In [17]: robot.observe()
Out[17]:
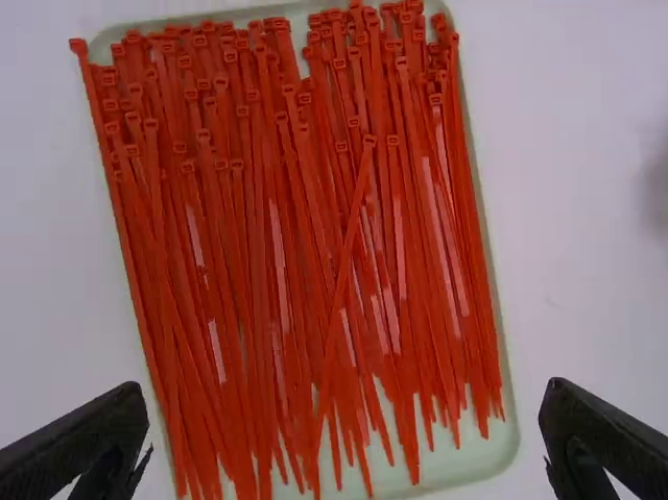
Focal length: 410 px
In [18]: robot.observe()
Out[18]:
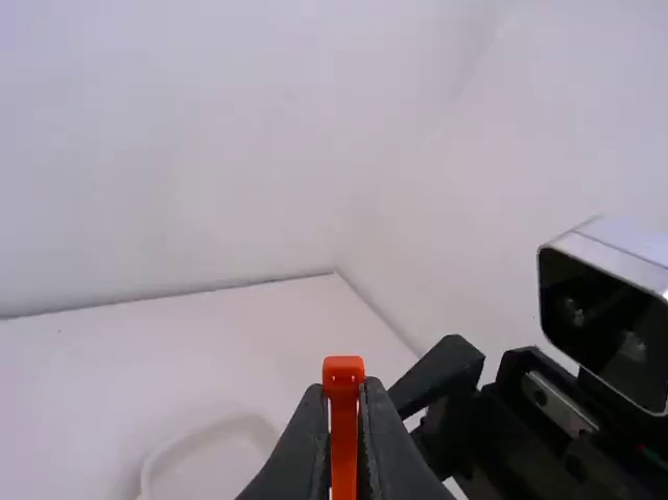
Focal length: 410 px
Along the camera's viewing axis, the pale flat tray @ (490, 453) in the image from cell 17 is 32 centimetres out.
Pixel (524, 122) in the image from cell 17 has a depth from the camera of 32 centimetres.
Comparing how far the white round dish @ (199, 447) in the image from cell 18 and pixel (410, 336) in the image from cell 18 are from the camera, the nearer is the white round dish @ (199, 447) in the image from cell 18.
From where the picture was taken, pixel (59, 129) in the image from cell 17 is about 28 centimetres away.
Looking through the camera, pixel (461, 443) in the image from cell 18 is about 17 centimetres away.
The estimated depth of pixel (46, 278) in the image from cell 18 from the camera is 53 centimetres.
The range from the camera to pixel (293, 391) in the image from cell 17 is 30 centimetres.
